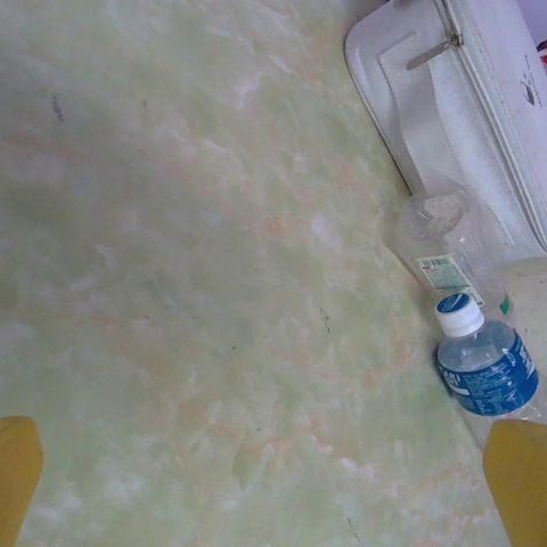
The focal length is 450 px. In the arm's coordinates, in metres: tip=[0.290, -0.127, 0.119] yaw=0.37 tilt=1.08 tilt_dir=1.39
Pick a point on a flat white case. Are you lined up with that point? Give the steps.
Flat white case: at (484, 103)
Where the gripper would land if it went straight down: (69, 417)
Gap right in the image ~ 0.231 m
Gap up in the image ~ 0.225 m
Image right, in the arm's axes = (cos(yaw), sin(yaw)) = (cos(0.37), sin(0.37)) = (0.932, 0.362)
Image up, in the arm's axes = (-sin(yaw), cos(yaw)) = (-0.362, 0.932)
Move = gap right * image right + gap up * image up = 0.231 * (0.932, 0.362) + 0.225 * (-0.362, 0.932) = (0.134, 0.293) m
New position = tip + move = (0.290, -0.127) + (0.134, 0.293) = (0.424, 0.166) m
Length of the move = sqrt(0.134**2 + 0.293**2) = 0.322 m
Lined up (within 0.02 m)? 0.322 >= 0.02, so no
